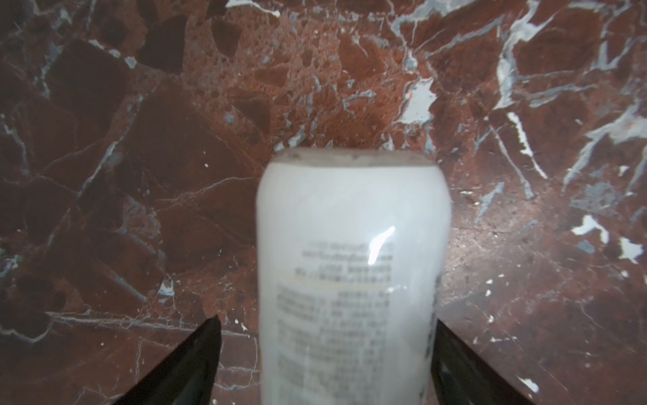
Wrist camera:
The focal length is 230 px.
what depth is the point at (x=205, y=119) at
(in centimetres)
Estimated at 12.0 cm.
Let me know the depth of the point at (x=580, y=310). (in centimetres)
11.8 cm or so.
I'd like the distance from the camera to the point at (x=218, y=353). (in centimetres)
It's 9.3 cm away.
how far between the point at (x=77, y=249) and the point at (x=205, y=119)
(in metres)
Best guess: 0.115 m.
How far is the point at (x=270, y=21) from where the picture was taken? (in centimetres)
That's 10.9 cm.
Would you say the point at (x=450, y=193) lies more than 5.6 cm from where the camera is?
Yes.
